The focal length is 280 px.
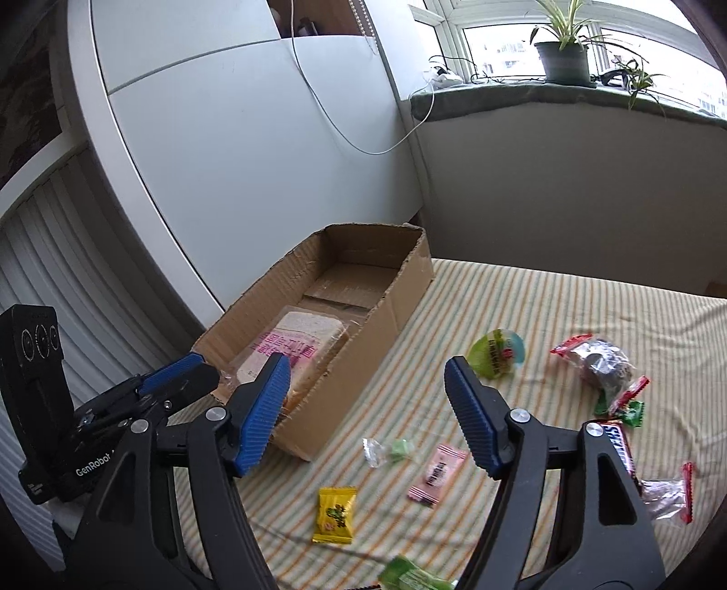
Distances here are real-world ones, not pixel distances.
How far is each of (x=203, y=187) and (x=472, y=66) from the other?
1279mm

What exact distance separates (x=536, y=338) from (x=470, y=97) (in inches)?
22.61

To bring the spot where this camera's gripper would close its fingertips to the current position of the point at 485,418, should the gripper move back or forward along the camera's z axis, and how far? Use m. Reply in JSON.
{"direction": "back", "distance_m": 0.057}

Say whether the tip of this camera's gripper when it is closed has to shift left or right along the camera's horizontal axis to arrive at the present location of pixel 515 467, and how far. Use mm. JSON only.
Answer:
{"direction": "right", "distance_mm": 37}

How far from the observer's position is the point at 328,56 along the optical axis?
417 mm

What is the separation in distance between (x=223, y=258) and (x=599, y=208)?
2.557 ft

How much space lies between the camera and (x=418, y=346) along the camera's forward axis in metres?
0.26

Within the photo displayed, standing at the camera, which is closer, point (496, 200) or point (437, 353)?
point (437, 353)

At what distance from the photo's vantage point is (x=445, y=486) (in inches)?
6.01

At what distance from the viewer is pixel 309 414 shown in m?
0.18

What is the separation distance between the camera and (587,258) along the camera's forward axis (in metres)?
0.57

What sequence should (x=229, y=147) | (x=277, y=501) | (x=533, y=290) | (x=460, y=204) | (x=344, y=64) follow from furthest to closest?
(x=460, y=204)
(x=344, y=64)
(x=229, y=147)
(x=533, y=290)
(x=277, y=501)

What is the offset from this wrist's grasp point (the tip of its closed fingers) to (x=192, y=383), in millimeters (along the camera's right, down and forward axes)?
(-102, 20, 6)

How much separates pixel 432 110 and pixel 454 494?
73.8 centimetres

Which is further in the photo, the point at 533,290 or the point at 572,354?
the point at 533,290

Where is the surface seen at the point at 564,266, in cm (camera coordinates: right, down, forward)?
(54.8, -5.7, 62.6)

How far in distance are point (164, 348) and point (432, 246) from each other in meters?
0.79

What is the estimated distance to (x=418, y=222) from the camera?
2.727ft

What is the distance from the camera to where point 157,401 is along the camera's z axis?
114 mm

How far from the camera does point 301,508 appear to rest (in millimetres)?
163

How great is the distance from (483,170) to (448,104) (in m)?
0.19

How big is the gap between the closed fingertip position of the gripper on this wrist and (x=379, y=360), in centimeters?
12.8

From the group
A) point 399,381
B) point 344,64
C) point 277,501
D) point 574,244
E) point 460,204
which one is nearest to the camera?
point 277,501

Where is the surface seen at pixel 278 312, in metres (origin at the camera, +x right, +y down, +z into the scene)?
(-0.110, 0.034, 0.348)

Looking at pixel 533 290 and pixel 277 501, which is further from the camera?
pixel 533 290

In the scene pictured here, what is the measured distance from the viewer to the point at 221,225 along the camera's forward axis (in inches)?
13.66

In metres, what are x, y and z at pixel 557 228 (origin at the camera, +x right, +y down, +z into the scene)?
(0.490, -0.148, 0.581)
